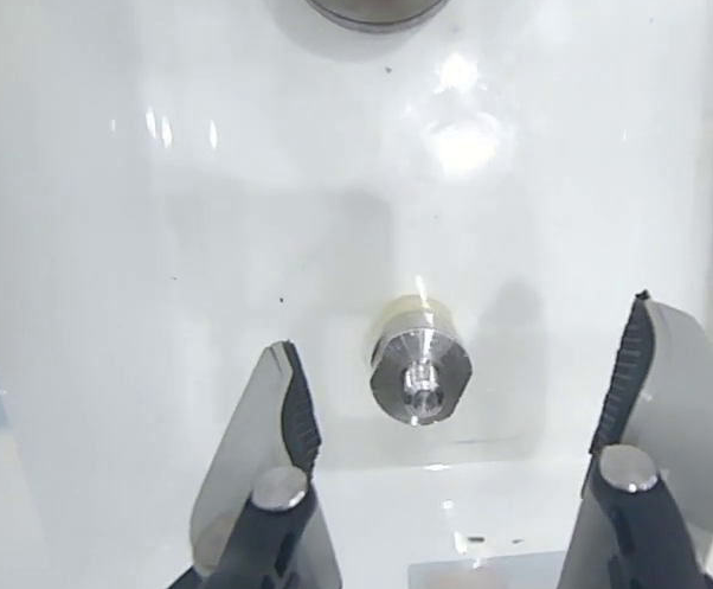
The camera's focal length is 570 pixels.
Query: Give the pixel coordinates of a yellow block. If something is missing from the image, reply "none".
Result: none
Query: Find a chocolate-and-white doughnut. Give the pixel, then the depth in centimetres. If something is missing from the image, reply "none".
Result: none
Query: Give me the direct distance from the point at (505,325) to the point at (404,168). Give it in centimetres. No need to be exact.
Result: My estimate is 6 cm.
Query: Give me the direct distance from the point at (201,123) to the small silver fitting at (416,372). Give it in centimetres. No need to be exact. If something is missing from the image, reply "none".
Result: The distance is about 10 cm.
